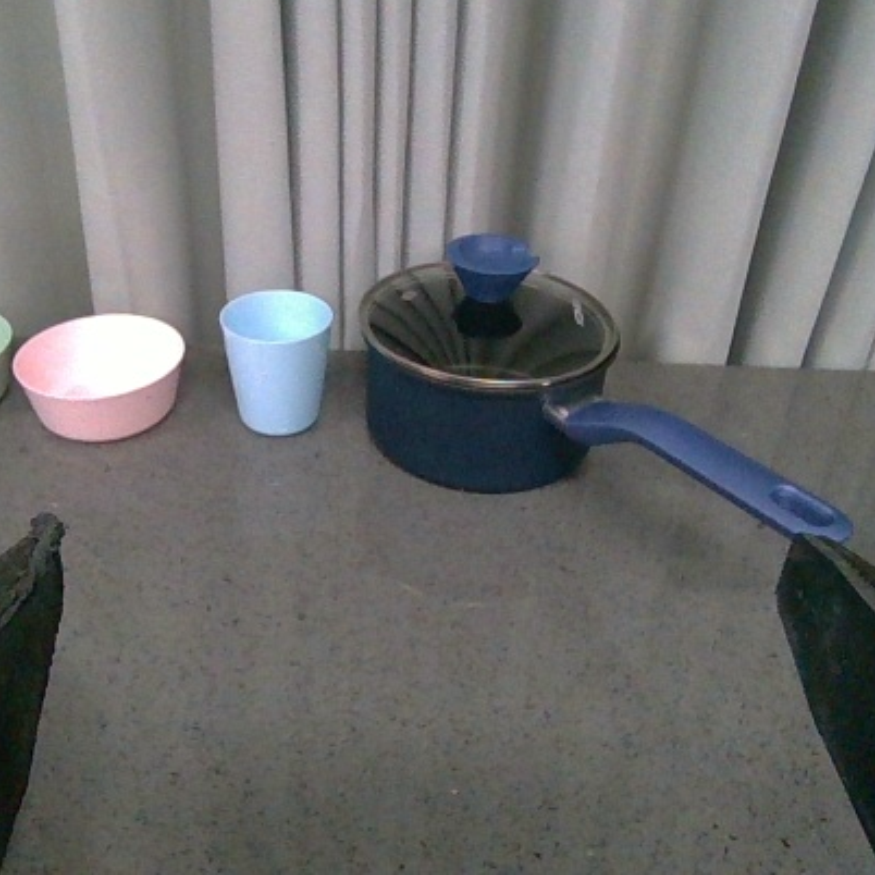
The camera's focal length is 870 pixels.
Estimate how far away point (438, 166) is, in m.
0.61
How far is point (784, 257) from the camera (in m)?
0.65
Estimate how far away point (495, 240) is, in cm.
56.7
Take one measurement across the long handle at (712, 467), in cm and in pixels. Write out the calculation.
True size ≈ 17.6 cm
Opposite edges: (549, 394), (851, 529)
Size in pixels = √((851 - 549)² + (529 - 394)²) = 331 px
